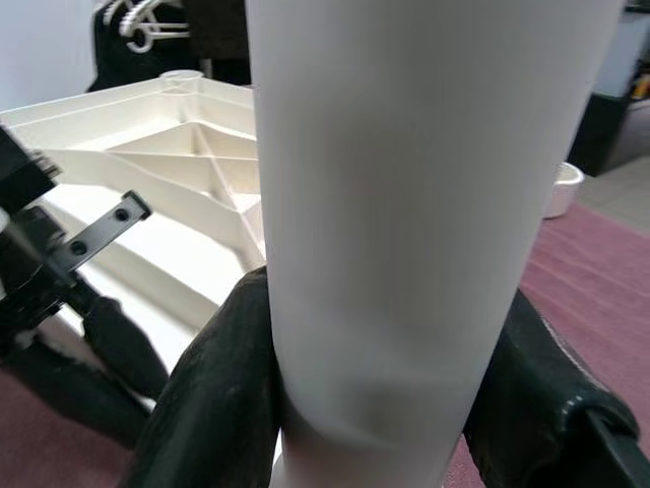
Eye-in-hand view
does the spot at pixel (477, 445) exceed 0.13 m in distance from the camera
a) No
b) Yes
a
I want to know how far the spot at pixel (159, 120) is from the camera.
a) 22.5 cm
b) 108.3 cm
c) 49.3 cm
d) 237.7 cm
c
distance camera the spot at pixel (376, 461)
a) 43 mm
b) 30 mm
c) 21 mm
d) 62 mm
d
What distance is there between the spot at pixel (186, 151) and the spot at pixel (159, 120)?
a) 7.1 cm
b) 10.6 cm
b
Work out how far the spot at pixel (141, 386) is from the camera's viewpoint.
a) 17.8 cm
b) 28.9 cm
a
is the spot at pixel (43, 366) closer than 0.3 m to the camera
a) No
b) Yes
b
